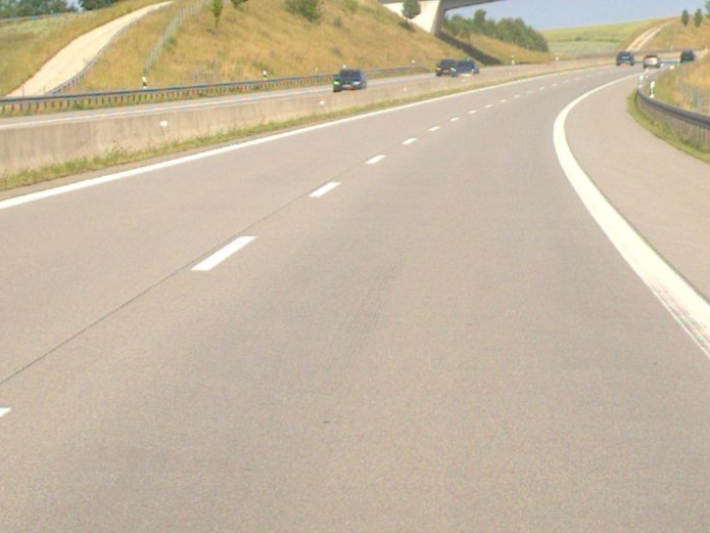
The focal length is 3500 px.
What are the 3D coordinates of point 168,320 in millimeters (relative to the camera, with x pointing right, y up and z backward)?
(-1174, -336, -22094)

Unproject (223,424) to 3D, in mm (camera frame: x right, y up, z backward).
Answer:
(-587, -696, -15646)

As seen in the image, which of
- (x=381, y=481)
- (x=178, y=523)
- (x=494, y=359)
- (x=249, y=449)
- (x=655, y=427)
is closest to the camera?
(x=178, y=523)

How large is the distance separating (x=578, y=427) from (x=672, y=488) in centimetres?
231

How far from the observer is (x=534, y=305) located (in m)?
23.8

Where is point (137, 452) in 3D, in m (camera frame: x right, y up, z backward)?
(-0.89, -0.76, -14.47)

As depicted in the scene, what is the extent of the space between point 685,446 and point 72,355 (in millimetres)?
5319

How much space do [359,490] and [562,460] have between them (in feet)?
4.29

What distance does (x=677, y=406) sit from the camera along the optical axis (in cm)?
1653

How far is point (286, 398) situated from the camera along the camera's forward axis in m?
16.9

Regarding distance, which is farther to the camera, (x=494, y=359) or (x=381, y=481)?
(x=494, y=359)

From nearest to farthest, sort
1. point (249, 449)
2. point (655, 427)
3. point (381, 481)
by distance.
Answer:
point (381, 481), point (249, 449), point (655, 427)

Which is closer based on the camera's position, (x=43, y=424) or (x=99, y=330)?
(x=43, y=424)

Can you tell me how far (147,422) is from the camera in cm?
1562

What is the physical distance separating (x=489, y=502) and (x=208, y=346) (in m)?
7.43

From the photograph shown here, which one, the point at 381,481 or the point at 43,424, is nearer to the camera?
the point at 381,481

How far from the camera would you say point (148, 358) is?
19.2 m

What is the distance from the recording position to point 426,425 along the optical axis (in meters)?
15.6

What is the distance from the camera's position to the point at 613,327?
70.5 feet

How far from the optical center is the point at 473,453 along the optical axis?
1446 cm

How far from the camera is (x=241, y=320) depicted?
22078 mm

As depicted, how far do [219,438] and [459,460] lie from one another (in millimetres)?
1344

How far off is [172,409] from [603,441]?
232 centimetres
